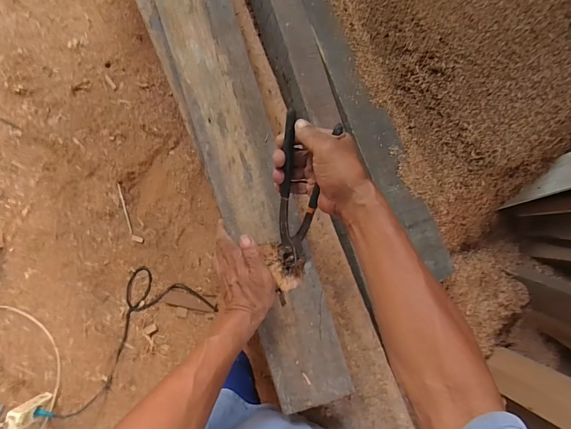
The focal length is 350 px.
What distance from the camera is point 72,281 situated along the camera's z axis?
1.192m

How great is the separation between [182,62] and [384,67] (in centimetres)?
54.0

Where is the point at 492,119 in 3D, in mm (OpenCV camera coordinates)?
(430, -198, 726)

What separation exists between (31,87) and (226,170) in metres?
1.168

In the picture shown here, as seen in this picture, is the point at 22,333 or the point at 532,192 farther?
the point at 22,333

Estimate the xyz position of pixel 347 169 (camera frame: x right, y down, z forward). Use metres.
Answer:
(0.066, -0.048, 0.373)

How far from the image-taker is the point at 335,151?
0.377 m

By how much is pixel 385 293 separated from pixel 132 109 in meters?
1.202

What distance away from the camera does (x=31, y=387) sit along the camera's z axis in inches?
45.77

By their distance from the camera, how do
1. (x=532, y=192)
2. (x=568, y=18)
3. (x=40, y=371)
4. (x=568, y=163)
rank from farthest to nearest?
1. (x=40, y=371)
2. (x=532, y=192)
3. (x=568, y=163)
4. (x=568, y=18)

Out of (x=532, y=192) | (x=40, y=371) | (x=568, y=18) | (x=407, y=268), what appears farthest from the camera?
(x=40, y=371)

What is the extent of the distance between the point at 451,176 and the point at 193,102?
0.597 metres

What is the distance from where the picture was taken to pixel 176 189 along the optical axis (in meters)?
1.246

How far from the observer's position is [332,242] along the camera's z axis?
0.606 m

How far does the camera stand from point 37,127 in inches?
48.74

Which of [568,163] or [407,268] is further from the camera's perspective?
[568,163]

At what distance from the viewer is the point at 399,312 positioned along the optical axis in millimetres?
343

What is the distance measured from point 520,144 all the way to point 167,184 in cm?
104.8

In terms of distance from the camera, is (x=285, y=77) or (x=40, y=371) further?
(x=40, y=371)

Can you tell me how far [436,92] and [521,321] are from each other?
2.175 ft

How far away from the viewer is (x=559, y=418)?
0.799 m

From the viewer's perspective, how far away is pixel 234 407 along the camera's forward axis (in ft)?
1.791

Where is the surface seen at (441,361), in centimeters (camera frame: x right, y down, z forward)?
(13.9, 13.1, 31.0)
